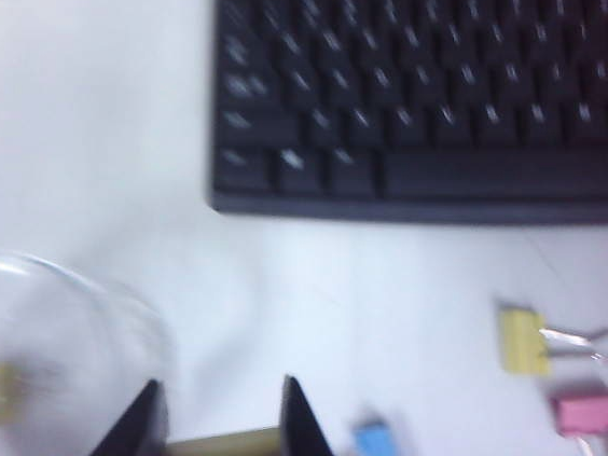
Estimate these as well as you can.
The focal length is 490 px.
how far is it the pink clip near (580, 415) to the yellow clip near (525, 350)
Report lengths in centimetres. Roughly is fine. 3 centimetres
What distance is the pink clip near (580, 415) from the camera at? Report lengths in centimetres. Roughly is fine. 19 centimetres
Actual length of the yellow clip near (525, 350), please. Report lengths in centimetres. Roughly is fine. 3 centimetres
